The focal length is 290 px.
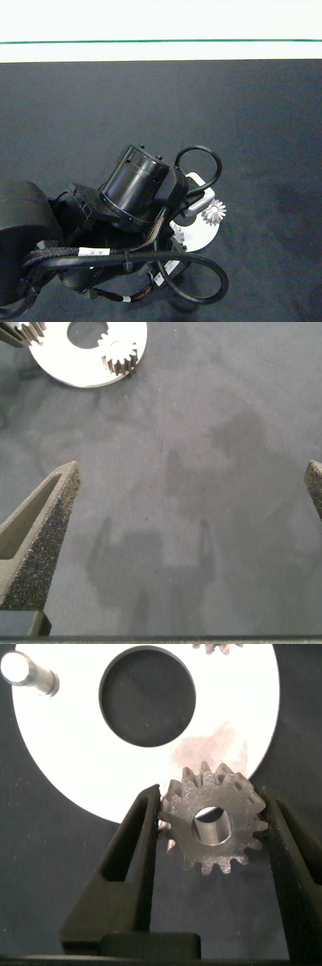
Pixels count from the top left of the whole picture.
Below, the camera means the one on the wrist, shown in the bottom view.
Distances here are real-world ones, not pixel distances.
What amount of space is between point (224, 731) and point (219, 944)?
136mm

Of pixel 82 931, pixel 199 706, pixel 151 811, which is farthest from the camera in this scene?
pixel 199 706

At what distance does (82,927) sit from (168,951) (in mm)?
21

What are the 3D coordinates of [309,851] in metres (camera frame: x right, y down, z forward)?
(0.047, 0.015, 0.087)

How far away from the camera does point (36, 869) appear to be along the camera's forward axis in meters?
0.179

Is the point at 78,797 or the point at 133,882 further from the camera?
the point at 78,797

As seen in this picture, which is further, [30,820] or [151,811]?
[30,820]

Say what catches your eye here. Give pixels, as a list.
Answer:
- flat white ring-shaped disc (78, 760)
- small silvery metal spur gear (211, 818)

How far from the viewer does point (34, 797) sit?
0.560ft

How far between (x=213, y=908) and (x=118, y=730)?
122mm

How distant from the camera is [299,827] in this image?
0.302 feet

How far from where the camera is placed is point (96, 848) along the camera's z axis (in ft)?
0.576

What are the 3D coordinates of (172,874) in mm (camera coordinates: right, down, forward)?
(7, 42, 178)

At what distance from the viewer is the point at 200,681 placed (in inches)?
5.84

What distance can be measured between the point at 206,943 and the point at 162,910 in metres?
0.038

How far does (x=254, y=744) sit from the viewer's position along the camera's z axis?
15.3 centimetres

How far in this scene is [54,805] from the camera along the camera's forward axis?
17.1cm

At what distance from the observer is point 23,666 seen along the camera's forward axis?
0.124 meters
